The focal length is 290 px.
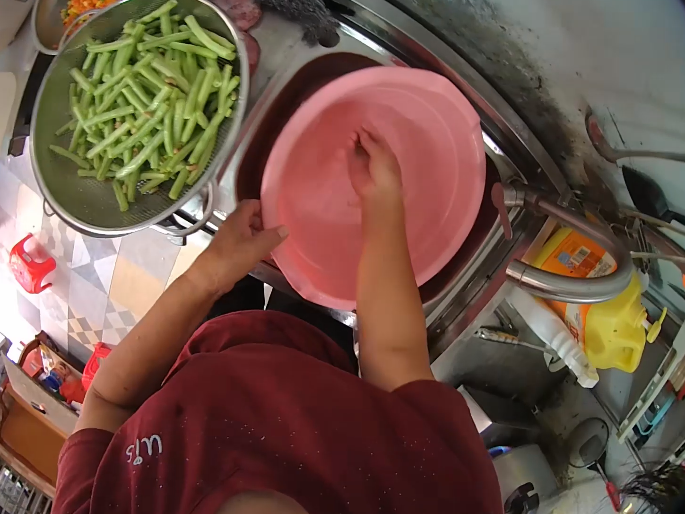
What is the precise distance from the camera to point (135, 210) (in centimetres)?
27.4

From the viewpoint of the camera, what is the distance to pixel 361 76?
312 millimetres

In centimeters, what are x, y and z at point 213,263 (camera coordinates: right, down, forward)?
(-12.5, 0.7, 26.6)

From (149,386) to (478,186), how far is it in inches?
22.34

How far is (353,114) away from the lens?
1.566 feet

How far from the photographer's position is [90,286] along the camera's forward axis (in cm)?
113.4

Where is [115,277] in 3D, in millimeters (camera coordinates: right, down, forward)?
(-1117, 113, 1131)

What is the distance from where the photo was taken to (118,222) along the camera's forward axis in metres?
0.252

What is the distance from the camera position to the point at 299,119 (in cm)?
30.9

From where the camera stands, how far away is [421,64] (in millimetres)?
350

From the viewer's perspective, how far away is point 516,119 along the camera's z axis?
337 mm

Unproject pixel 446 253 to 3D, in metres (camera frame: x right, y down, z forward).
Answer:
(0.197, -0.006, 0.527)

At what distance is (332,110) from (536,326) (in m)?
0.508

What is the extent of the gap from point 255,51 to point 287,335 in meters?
0.395

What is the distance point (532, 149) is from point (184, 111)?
1.541ft

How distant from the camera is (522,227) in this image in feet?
1.640
